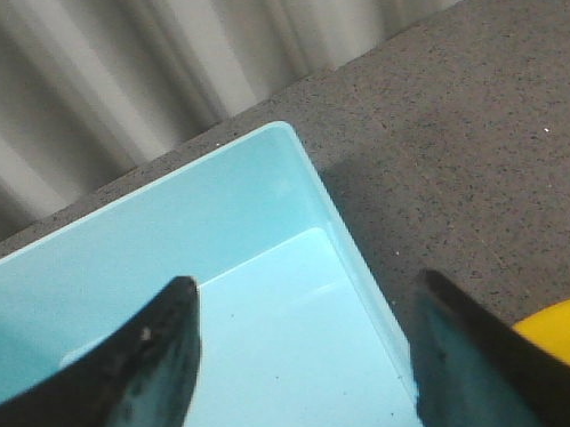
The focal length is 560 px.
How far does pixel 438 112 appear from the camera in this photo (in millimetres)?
446

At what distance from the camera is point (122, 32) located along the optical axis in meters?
0.469

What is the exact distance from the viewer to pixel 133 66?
1.586 ft

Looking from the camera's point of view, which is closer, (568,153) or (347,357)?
(347,357)

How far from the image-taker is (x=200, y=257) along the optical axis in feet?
1.316

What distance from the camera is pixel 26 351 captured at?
1.274 ft

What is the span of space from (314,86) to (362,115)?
0.231ft

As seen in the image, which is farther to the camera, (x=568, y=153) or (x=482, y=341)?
(x=568, y=153)

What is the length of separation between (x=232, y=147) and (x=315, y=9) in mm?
234

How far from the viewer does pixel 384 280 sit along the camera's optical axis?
367mm

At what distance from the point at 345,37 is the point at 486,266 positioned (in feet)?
0.925

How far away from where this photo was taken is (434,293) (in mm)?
100

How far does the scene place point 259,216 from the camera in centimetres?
39.1

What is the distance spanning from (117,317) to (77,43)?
0.717 feet

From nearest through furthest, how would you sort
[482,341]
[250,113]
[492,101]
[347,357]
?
[482,341] → [347,357] → [492,101] → [250,113]

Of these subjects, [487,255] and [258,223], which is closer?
[487,255]

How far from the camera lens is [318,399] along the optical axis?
1.090 feet

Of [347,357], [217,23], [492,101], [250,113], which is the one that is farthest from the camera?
[250,113]

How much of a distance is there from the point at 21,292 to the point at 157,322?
0.319 m

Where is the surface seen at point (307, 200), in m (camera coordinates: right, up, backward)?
(0.016, 0.009, -0.394)

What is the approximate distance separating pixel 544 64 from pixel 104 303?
380 mm

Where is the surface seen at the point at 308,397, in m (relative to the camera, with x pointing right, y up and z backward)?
(0.014, -0.107, -0.335)

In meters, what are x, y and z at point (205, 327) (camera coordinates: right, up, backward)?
(-0.054, -0.077, -0.390)
